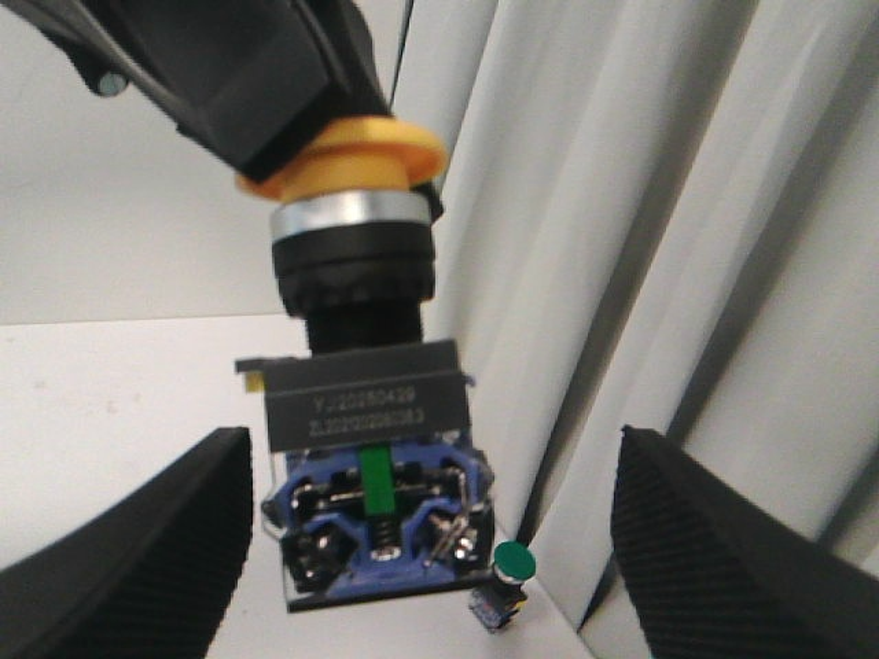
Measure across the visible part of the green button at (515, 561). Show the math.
True size ≈ 3.2 cm
Edges: (515, 541), (515, 578)
Size in the image = 578 - 541 = 37 px
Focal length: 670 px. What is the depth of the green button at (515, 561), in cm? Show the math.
Distance from the camera = focal length * true size / size in the image = 670 * 3.2 / 37 = 57.9 cm
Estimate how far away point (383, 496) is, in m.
0.102
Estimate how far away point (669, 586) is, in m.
0.096
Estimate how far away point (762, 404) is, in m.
0.455
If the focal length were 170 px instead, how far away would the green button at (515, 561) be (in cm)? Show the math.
Distance from the camera = focal length * true size / size in the image = 170 * 3.2 / 37 = 14.7 cm
